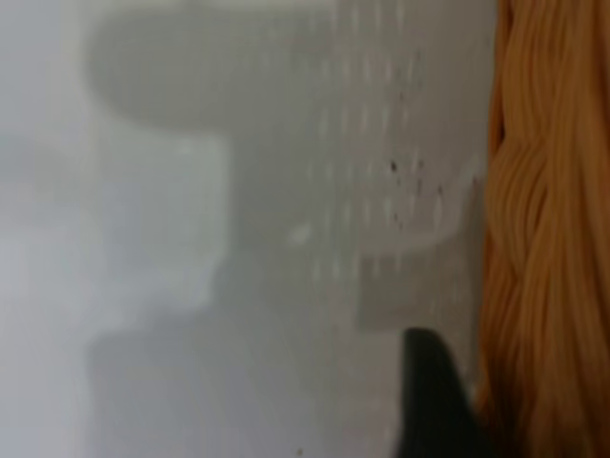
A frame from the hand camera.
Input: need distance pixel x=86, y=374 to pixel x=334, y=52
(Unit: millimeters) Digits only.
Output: 110
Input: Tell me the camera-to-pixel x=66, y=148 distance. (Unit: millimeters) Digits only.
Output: 151
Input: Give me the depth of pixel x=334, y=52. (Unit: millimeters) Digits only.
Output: 155
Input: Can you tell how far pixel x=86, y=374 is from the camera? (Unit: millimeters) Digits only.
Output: 162
